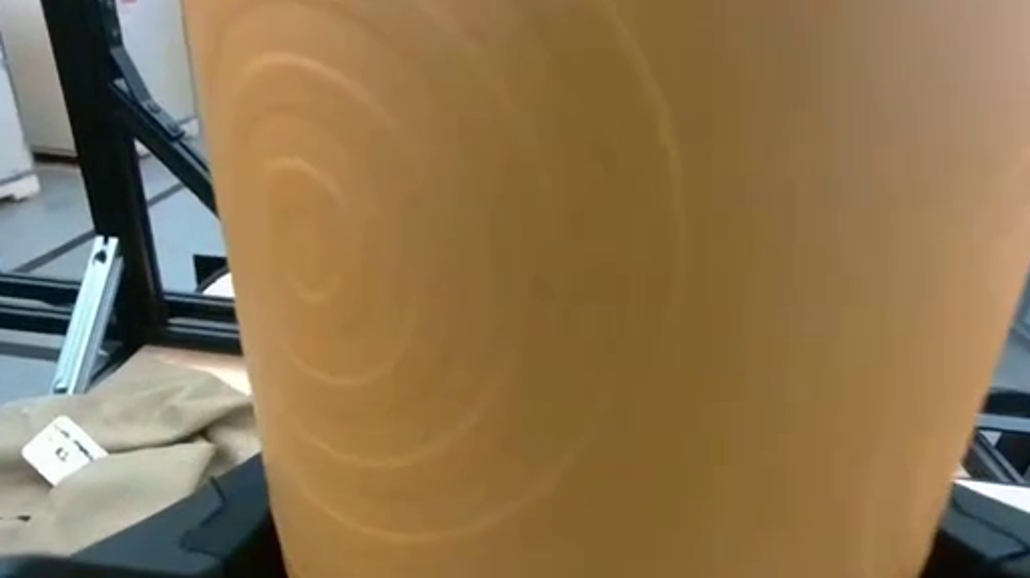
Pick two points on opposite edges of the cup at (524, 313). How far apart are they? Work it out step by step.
Actual size ≈ 6.7 cm
Endpoints: (239, 313), (1012, 313)
Apparent size = 1012 − 239 = 773 px
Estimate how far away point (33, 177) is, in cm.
299.3
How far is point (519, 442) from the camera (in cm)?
4.9
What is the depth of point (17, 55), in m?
3.259
